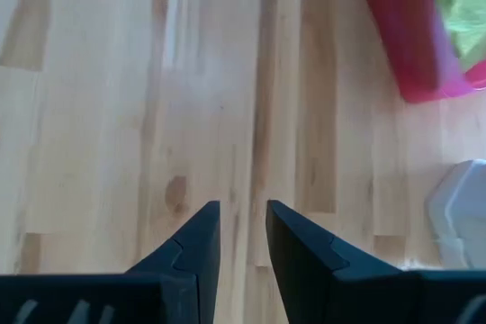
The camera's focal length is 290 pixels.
<question>what in-plane offset gets the end effector aligned with the lime green towel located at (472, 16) in the wrist cam view
[a] left 9.6in, up 3.6in
[b] right 9.6in, down 3.6in
[c] right 9.6in, up 3.6in
[d] left 9.6in, down 3.6in</question>
<answer>[c]</answer>
<question>In this picture, how far from the camera is the lime green towel?
[a] 5.8in
[b] 8.1in
[c] 11.4in</question>
<answer>[c]</answer>
